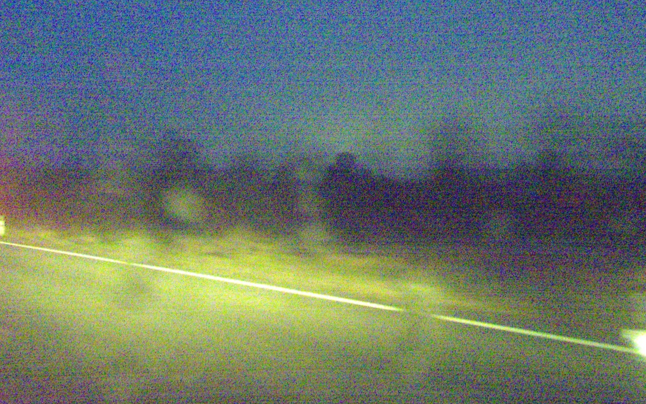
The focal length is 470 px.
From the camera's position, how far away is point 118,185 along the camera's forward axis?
2344 centimetres

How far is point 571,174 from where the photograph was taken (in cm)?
1104

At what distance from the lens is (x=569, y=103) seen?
11829 mm

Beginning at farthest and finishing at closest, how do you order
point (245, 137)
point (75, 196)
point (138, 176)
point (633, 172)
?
point (75, 196), point (138, 176), point (245, 137), point (633, 172)

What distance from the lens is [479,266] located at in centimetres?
961

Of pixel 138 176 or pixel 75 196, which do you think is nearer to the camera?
pixel 138 176

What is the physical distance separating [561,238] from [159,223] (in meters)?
15.7

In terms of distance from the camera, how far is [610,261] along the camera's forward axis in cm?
837

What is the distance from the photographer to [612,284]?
7.53 meters

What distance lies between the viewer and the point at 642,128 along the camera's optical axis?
9.31 meters

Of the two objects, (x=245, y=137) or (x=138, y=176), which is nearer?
(x=245, y=137)

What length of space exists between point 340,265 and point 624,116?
22.7 ft

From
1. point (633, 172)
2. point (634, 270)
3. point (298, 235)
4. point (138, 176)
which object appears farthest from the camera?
point (138, 176)

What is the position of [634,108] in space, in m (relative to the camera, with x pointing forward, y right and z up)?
(10.00, 6.76, 1.96)

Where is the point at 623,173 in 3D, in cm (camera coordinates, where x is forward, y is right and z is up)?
(987, 641, 58)

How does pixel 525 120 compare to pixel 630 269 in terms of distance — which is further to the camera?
pixel 525 120

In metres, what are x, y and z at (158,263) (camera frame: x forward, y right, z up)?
(12.03, -4.12, -1.51)

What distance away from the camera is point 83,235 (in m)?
23.2

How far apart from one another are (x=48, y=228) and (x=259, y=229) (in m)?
16.9

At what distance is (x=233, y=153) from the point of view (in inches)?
715

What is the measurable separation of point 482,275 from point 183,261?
731 cm

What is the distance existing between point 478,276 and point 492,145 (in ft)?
16.2

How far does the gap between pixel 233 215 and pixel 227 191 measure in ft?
5.94
